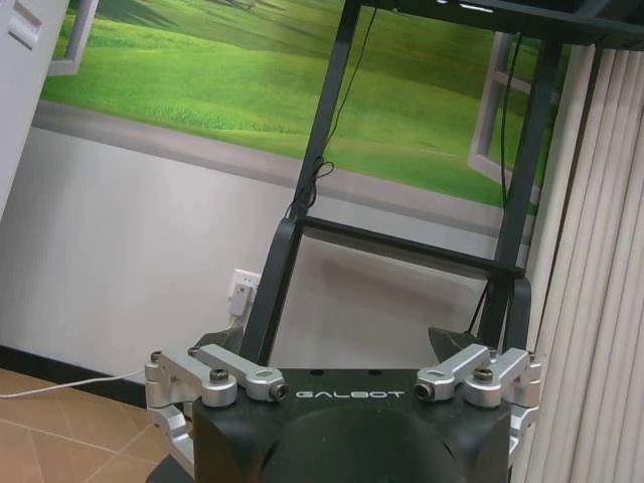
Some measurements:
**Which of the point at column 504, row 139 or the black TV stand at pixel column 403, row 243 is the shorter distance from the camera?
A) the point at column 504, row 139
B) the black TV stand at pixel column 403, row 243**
B

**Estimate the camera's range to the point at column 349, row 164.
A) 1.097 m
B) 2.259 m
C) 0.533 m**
A

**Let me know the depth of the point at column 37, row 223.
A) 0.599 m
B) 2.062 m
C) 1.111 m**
C

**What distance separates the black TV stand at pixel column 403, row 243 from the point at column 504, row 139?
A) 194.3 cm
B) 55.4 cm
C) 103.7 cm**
B

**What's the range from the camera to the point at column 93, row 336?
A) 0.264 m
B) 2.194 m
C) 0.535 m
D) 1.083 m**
D

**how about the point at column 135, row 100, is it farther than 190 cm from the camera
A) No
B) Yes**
A

